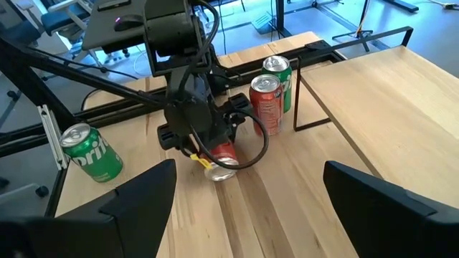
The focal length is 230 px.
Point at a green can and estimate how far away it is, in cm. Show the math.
Location: (87, 147)
Edges: (68, 129), (115, 176)
Span in the image = sqrt((115 - 68)**2 + (176 - 129)**2) = 66 px
Real span ~ 12.8 cm
Depth = focal length * real span / span in the image = 230 * 12.8 / 66 = 44.6 cm
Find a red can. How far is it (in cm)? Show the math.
Location: (267, 92)
Edges: (266, 74), (266, 128)
Span in the image = 128 - 74 = 54 px
Real span ~ 10.7 cm
Depth = focal length * real span / span in the image = 230 * 10.7 / 54 = 45.6 cm
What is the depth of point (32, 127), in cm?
62.1
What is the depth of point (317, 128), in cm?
50.2
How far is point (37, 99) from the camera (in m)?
0.510
